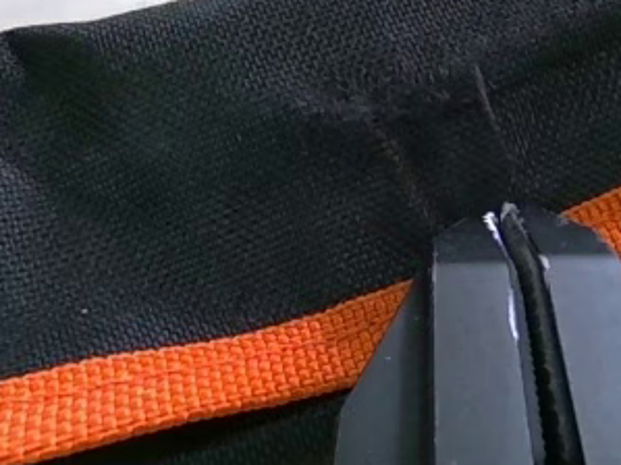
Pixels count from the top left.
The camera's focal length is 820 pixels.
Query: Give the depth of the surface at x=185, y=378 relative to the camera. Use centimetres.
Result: 9.6 centimetres.
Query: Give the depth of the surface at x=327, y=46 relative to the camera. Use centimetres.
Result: 11.2 centimetres.
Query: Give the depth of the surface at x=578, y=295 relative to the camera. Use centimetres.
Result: 6.9 centimetres.
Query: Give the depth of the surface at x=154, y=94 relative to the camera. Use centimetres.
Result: 11.2 centimetres.
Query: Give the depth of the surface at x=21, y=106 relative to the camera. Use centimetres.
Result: 11.8 centimetres.
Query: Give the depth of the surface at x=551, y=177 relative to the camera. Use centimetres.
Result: 10.2 centimetres.
